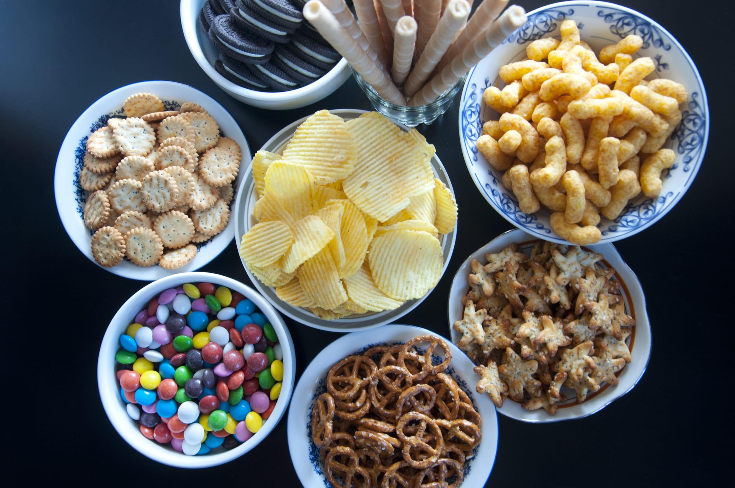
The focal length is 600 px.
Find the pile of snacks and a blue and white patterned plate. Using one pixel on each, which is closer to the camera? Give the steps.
Pile of snacks: at (581, 130), depth ~ 39.3 cm
Blue and white patterned plate: at (76, 157), depth ~ 44.8 cm
Depths: 39.3 < 44.8
Answer: pile of snacks
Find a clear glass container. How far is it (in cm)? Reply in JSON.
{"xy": [410, 112], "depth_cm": 40.5}
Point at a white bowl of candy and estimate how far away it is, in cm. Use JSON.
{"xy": [193, 372], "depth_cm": 45.9}
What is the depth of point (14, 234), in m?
0.496
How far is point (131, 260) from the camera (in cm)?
44.5
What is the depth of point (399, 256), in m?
0.413
